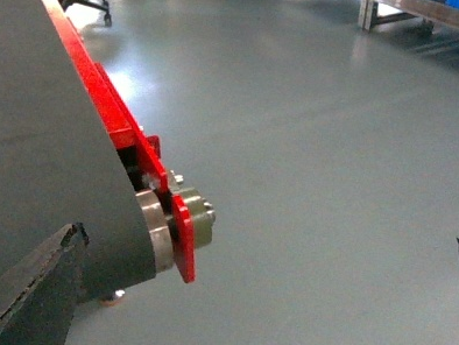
(1) What's the depth to the end roller at x=155, y=232?
1) 30.3 centimetres
2) 45.0 centimetres
3) 13.8 centimetres
4) 20.5 centimetres
Solution: 2
(2) how much left or right till im lined up with the end roller at x=155, y=232
1) right 8.5 centimetres
2) left 8.5 centimetres
Solution: 2
